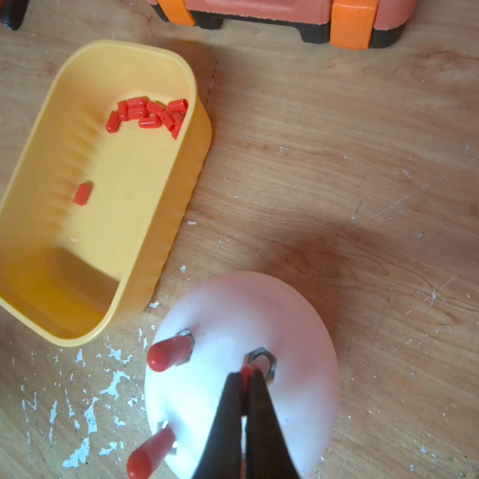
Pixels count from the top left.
Question: For a two-finger grasp, how wide is the yellow tray seen at x=74, y=262?
a: 0.17 metres
b: 0.11 metres
Answer: a

Question: What's the overall length of the yellow tray seen at x=74, y=262?
a: 0.62 metres
b: 0.15 metres
c: 0.39 metres
d: 0.25 metres
Answer: d

